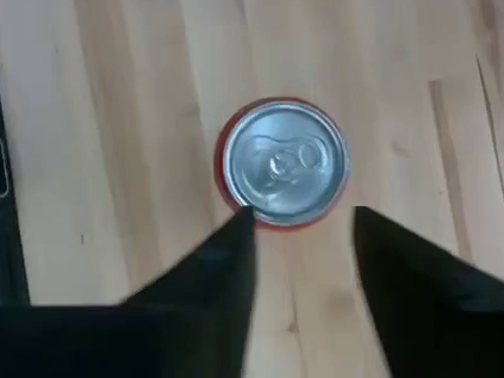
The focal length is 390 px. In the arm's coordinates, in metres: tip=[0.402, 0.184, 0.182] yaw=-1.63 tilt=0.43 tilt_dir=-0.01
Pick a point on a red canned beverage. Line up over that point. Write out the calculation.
Red canned beverage: at (282, 163)
Going straight down, the gripper lands at: (305, 211)
Offset right in the image ≈ -0.009 m
Offset up in the image ≈ 0.020 m
Image right, in the arm's axes = (cos(yaw), sin(yaw)) = (cos(-1.63), sin(-1.63)) = (-0.059, -0.998)
Image up, in the arm's axes = (-sin(yaw), cos(yaw)) = (0.998, -0.059)
Move = offset right × image right + offset up × image up = -0.009 × (-0.059, -0.998) + 0.020 × (0.998, -0.059) = (0.020, 0.008) m
Goal = tip + move = (0.402, 0.184) + (0.020, 0.008) = (0.422, 0.192) m
Length of the move = √(0.020² + 0.008²) = 0.022 m
Lined up before moving (within 0.02 m)? 0.022 ≥ 0.02, so no
